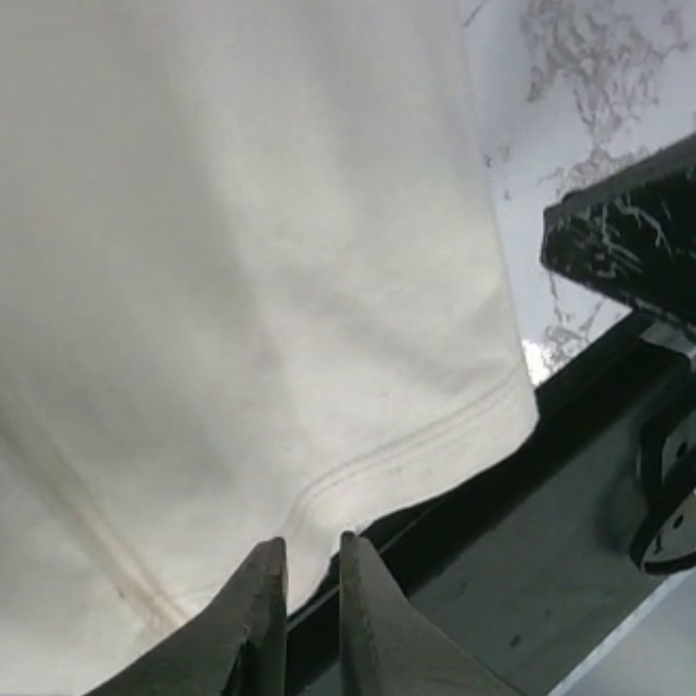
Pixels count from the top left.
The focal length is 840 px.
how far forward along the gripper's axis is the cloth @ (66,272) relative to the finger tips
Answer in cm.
Around 2.9 centimetres.
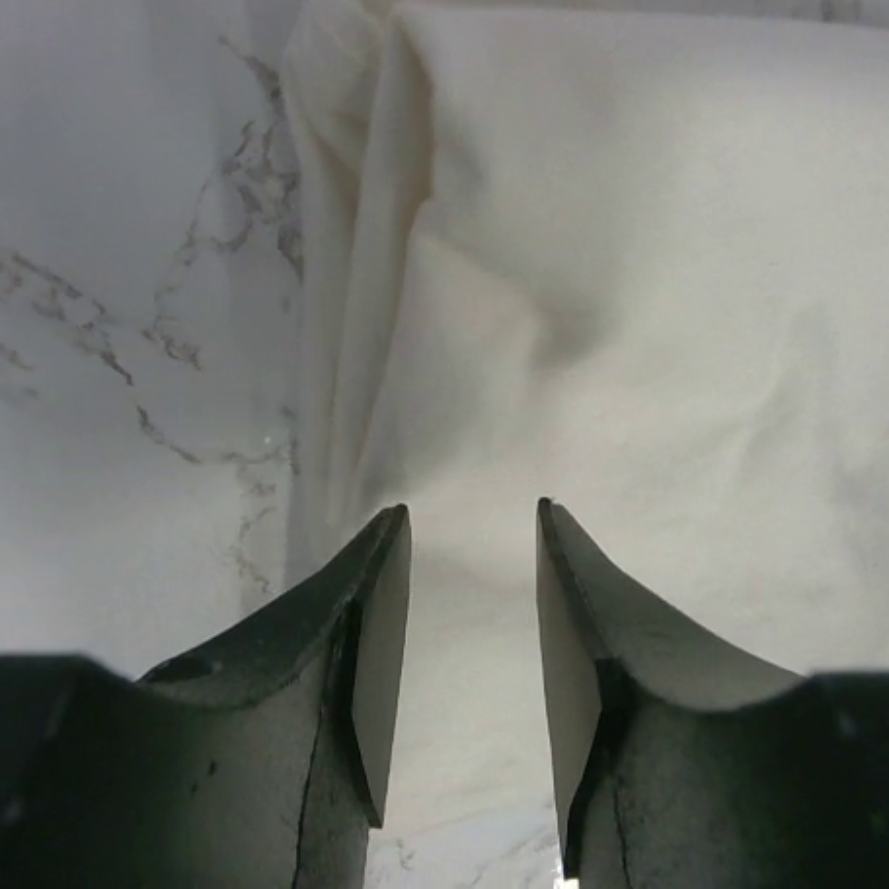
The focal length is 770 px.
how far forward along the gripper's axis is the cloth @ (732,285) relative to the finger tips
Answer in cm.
Around 3.4 centimetres.
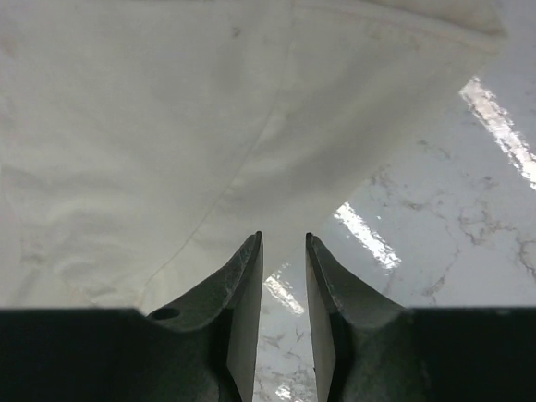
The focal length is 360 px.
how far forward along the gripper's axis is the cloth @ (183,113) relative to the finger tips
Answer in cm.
Around 7.7 centimetres.
